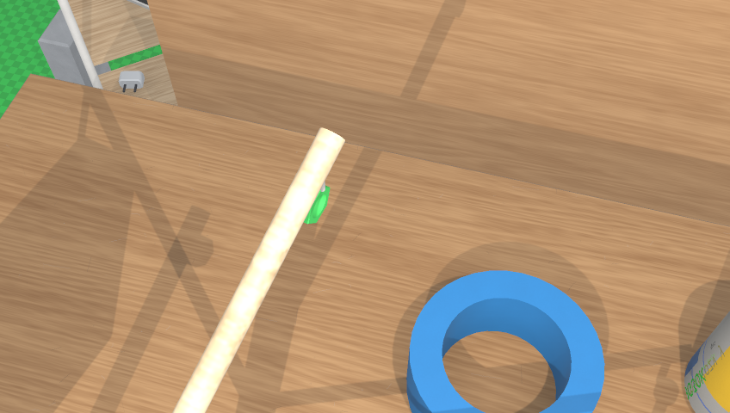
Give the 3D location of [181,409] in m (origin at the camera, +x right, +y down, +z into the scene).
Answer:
(-0.053, 0.059, 0.241)

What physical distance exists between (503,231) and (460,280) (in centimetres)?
9.0

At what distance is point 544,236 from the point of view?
0.590m

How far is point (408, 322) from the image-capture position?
0.554 metres

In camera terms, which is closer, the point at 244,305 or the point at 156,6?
the point at 244,305

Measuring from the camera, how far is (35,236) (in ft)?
1.942

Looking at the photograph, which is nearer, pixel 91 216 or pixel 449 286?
pixel 449 286

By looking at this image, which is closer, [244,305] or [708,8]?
[244,305]

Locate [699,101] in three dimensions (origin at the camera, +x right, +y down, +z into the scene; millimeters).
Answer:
(314, -99, 779)

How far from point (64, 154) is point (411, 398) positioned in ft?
1.071

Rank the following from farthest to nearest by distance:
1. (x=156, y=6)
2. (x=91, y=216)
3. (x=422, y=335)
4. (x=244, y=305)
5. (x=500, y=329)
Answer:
(x=156, y=6) → (x=91, y=216) → (x=500, y=329) → (x=422, y=335) → (x=244, y=305)

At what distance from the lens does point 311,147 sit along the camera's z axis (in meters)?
0.250

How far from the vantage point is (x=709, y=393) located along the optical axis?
0.490 metres

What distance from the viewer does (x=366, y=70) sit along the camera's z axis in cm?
87.0

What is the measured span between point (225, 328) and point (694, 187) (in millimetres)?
750

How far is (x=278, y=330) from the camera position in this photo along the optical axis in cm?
55.1

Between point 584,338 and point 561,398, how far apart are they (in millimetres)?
42

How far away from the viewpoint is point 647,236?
59.0cm

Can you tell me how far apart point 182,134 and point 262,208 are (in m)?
0.096

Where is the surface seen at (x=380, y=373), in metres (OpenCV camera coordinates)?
(0.010, 0.108, 0.534)

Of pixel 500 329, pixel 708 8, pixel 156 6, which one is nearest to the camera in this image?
pixel 500 329

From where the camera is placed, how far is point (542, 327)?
0.518 m
